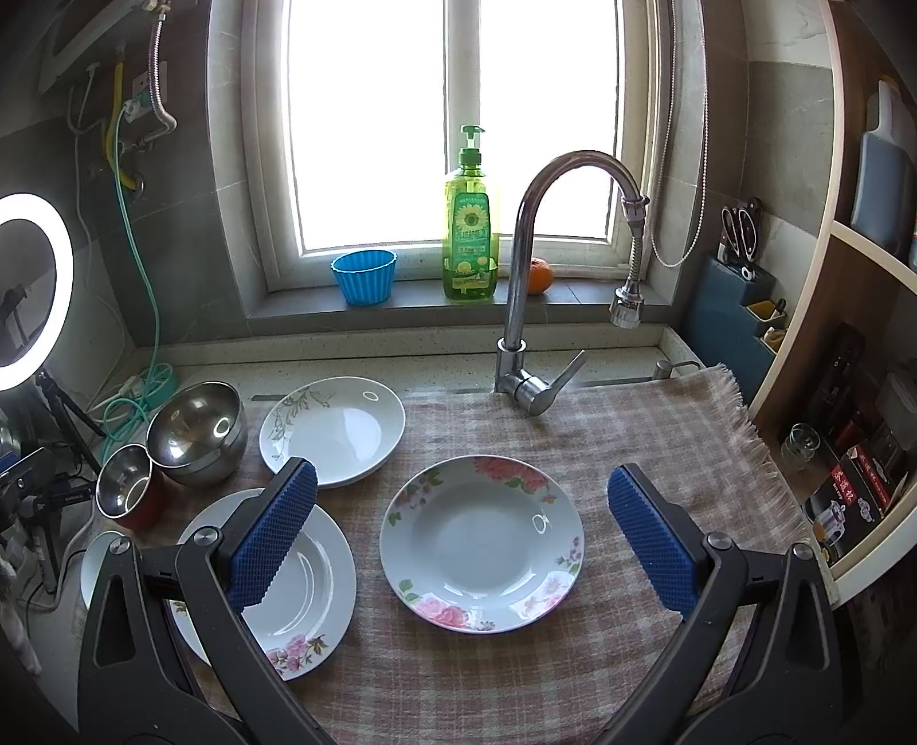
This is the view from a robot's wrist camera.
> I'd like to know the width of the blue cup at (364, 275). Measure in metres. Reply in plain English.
The real-world width of the blue cup at (364, 275) is close to 0.098 m.
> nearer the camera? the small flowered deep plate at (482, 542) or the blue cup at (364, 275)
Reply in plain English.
Between the blue cup at (364, 275) and the small flowered deep plate at (482, 542), the nearer to the camera turns out to be the small flowered deep plate.
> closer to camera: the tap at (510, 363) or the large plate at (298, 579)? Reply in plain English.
Of the tap at (510, 363) and the large plate at (298, 579), the one in front from the camera's view is the large plate.
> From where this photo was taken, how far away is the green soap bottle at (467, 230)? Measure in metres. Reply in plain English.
The camera depth at the green soap bottle at (467, 230) is 0.513 m.
